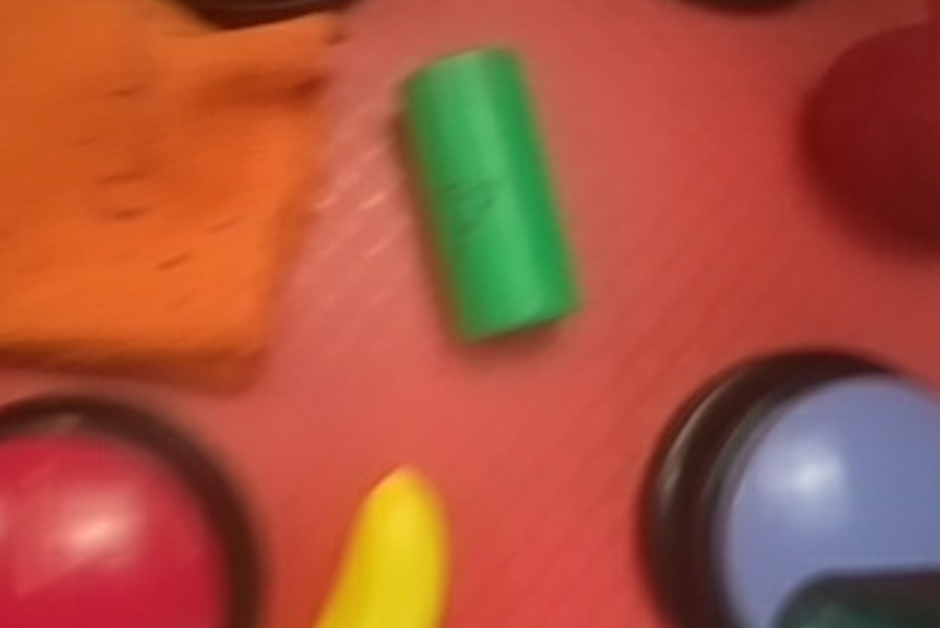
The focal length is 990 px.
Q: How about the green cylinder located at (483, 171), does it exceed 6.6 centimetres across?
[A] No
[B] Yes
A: A
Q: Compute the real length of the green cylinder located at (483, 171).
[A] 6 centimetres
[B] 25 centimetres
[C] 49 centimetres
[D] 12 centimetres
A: A
